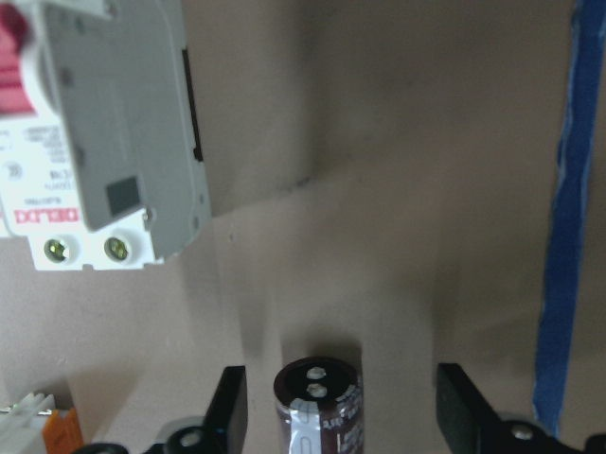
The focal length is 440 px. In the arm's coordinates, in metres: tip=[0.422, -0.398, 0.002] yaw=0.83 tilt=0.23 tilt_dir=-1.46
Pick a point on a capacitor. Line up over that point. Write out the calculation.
Capacitor: at (319, 410)
Going straight down, the gripper lands at: (339, 385)
Error right in the image: about -0.005 m
Error up in the image: about 0.007 m (as if seen from straight overhead; perspective puts the point's pixel below the landing spot)
Image right, in the arm's axes = (cos(yaw), sin(yaw)) = (cos(0.83), sin(0.83)) = (0.675, 0.738)
Image up, in the arm's axes = (-sin(yaw), cos(yaw)) = (-0.738, 0.675)
Move = error right * image right + error up * image up = -0.005 * (0.675, 0.738) + 0.007 * (-0.738, 0.675) = (-0.009, 0.001) m
New position = tip + move = (0.422, -0.398) + (-0.009, 0.001) = (0.413, -0.397) m
Distance to move = sqrt((-0.009)^2 + 0.001^2) = 0.009 m
Lined up already (within 0.02 m)? 0.009 < 0.02, so yes
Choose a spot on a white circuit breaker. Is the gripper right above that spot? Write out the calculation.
White circuit breaker: at (105, 132)
Going straight down, the gripper lands at: (339, 385)
Error right in the image: about -0.047 m
Error up in the image: about 0.095 m
Image right, in the arm's axes = (cos(yaw), sin(yaw)) = (cos(0.83), sin(0.83)) = (0.675, 0.738)
Image up, in the arm's axes = (-sin(yaw), cos(yaw)) = (-0.738, 0.675)
Move = error right * image right + error up * image up = -0.047 * (0.675, 0.738) + 0.095 * (-0.738, 0.675) = (-0.102, 0.029) m
New position = tip + move = (0.422, -0.398) + (-0.102, 0.029) = (0.320, -0.369) m
Distance to move = sqrt((-0.102)^2 + 0.029^2) = 0.106 m
Lined up (within 0.02 m)? 0.106 >= 0.02, so no
